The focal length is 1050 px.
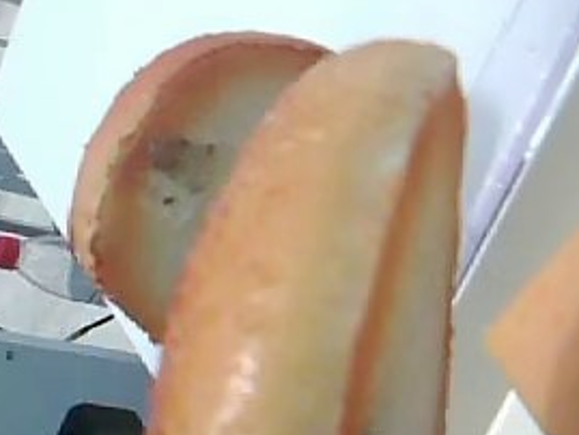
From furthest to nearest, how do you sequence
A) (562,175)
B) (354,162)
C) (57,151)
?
(57,151)
(562,175)
(354,162)

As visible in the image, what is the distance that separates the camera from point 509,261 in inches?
10.55

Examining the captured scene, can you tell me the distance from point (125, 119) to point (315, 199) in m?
0.169

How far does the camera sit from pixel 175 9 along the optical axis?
1.580 feet

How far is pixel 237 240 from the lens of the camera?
10.3 cm

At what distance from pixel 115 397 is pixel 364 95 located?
3.027 ft

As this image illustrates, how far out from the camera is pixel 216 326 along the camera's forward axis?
99 mm

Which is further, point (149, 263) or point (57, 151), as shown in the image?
point (57, 151)

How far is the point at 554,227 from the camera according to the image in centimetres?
26.7

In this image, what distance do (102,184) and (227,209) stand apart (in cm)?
16.3

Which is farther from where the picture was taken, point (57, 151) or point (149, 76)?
point (57, 151)

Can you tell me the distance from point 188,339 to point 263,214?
0.047 feet

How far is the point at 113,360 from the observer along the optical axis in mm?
996

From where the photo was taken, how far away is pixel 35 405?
3.133ft

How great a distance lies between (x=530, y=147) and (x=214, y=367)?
179 millimetres

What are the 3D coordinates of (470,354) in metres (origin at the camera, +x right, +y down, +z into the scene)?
(0.047, 0.036, 0.276)

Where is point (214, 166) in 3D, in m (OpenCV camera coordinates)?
(-0.020, -0.013, 0.274)

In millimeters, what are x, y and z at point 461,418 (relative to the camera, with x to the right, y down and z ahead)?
(46, 54, 279)

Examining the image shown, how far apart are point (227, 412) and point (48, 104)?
51.3cm

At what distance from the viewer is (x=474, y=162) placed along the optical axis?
11.90 inches

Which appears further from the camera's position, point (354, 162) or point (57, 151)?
point (57, 151)

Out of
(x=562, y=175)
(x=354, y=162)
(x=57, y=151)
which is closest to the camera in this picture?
(x=354, y=162)

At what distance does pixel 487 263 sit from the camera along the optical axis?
0.874 ft
